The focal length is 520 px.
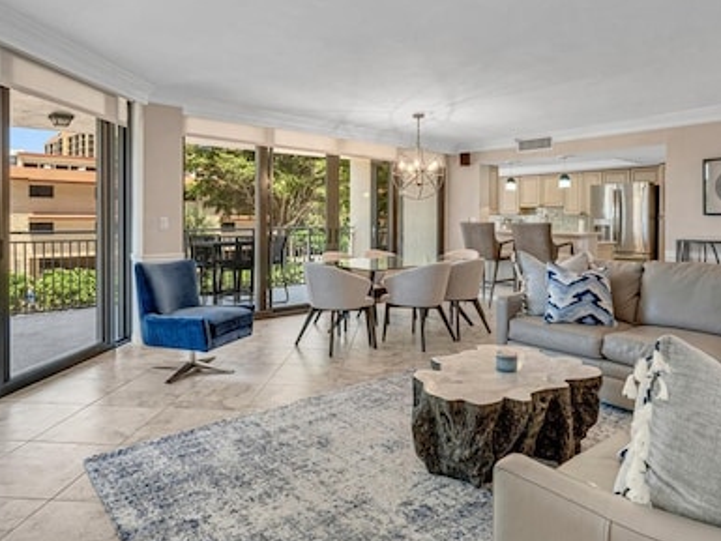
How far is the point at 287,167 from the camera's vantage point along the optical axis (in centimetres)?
821

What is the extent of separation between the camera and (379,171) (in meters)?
7.72

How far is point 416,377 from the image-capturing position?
258 cm

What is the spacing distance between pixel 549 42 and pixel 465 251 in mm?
3191

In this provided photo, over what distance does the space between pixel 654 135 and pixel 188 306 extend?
5446mm

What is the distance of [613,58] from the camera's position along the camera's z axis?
148 inches

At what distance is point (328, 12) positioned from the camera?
2.96m

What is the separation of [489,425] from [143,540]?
1422mm

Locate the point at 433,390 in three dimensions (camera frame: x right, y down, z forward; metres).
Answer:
(0.33, 0.53, 2.42)

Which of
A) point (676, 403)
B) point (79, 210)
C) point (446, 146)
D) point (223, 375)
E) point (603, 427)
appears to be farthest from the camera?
point (446, 146)

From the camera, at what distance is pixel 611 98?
4985 millimetres

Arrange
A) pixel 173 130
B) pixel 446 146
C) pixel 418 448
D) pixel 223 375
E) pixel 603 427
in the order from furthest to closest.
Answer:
pixel 446 146 → pixel 173 130 → pixel 223 375 → pixel 603 427 → pixel 418 448

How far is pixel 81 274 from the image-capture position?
21.6 ft

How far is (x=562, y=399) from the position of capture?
8.01ft

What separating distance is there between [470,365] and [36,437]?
7.73ft

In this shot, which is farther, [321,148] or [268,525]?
[321,148]

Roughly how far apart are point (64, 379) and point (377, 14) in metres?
3.35

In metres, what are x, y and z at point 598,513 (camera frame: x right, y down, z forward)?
(0.46, 0.46, 1.04)

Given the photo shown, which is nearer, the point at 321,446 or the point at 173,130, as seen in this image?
the point at 321,446

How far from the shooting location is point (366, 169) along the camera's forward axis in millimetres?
7791

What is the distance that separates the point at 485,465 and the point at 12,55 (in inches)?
148

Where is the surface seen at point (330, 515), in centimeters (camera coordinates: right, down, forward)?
(-12, 96, 216)

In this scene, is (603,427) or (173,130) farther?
(173,130)
